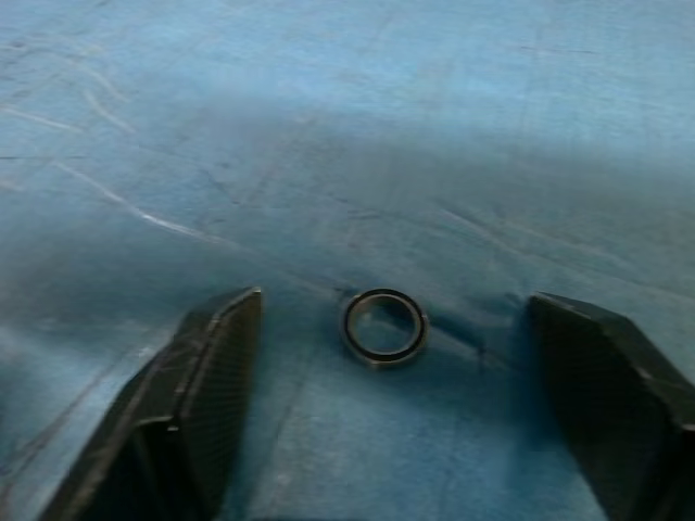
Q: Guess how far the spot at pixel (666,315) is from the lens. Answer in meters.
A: about 0.103 m
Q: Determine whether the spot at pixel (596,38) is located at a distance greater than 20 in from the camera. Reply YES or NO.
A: NO
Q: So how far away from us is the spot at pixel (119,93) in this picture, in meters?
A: about 0.170 m
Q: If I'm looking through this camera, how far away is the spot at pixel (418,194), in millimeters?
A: about 130 mm
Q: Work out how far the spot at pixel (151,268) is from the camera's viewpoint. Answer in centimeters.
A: about 11.5 cm
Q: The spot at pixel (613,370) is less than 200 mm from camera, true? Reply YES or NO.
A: YES
